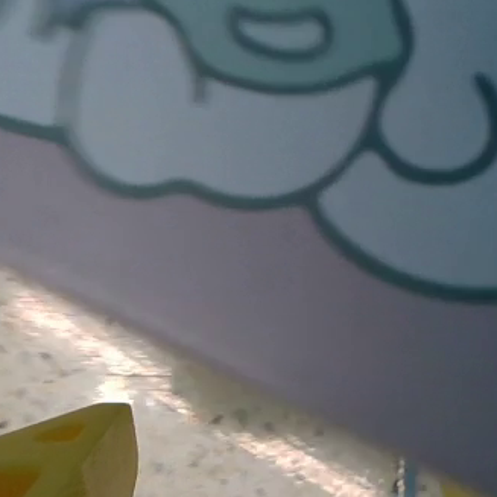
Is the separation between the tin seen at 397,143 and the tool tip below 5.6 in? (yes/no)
yes
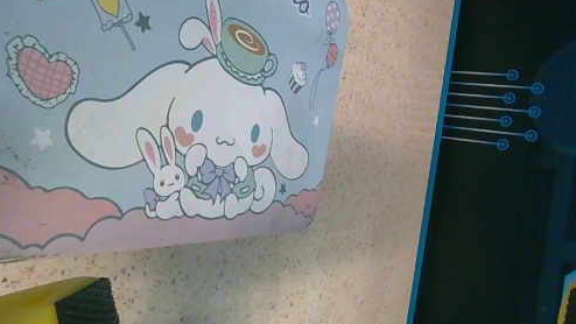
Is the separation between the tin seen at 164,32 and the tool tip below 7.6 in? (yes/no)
yes
